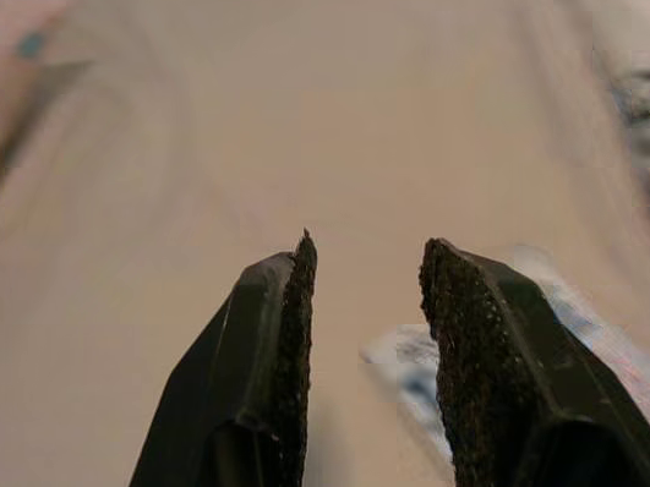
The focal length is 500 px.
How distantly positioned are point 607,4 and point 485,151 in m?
0.257

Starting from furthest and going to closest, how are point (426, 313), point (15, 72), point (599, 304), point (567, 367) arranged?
point (15, 72)
point (599, 304)
point (426, 313)
point (567, 367)

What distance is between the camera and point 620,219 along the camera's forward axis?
1.348ft

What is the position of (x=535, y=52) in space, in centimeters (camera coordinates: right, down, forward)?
(23.8, -21.6, 55.0)

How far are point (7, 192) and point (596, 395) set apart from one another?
0.570 metres

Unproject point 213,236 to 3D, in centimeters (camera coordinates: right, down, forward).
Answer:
(-10.0, -0.6, 44.6)

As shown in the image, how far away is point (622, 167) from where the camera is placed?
44.1 cm

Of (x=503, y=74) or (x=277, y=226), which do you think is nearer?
(x=277, y=226)

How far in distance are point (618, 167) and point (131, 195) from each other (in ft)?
1.500

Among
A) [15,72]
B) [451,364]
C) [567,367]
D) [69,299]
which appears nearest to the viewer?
[567,367]

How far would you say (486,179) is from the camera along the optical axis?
45.1 centimetres

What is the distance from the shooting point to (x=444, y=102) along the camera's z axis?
51.7 cm

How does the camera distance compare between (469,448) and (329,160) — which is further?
(329,160)

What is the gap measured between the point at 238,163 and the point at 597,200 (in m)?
0.332

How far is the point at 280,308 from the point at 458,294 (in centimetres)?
3.4

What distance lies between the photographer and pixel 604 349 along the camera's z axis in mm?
328

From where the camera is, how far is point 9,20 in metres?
0.482

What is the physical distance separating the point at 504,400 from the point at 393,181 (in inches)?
15.90

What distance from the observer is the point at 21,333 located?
1.342 ft

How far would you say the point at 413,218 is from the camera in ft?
1.426

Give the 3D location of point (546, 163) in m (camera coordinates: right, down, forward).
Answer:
(0.204, -0.074, 0.454)

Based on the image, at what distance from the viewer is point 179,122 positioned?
0.539 metres
